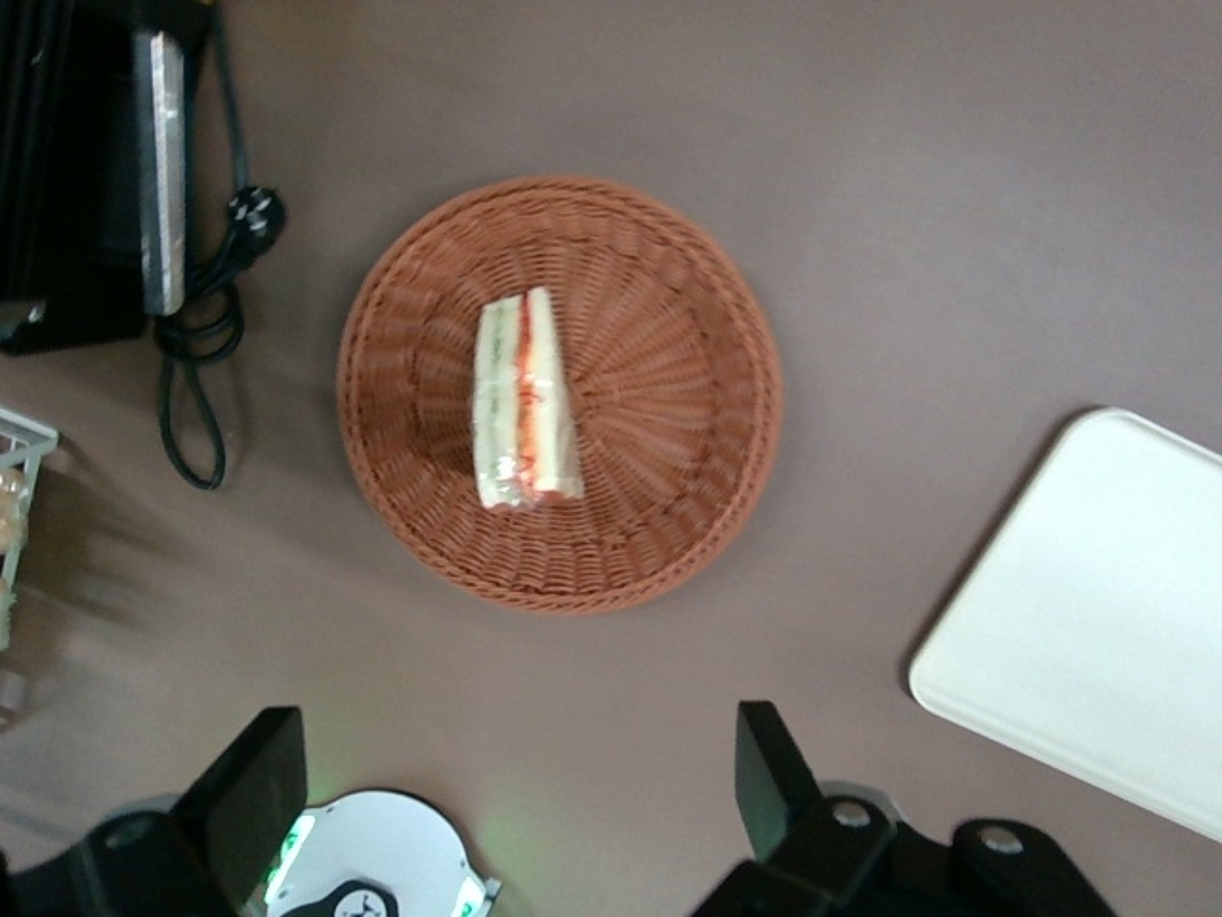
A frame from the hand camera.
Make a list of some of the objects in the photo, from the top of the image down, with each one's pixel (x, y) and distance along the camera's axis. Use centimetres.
brown wicker basket: [673, 365]; 51.1 cm
wrapped sandwich: [524, 430]; 44.0 cm
white wire rack: [23, 440]; 56.1 cm
white tray: [1085, 637]; 56.3 cm

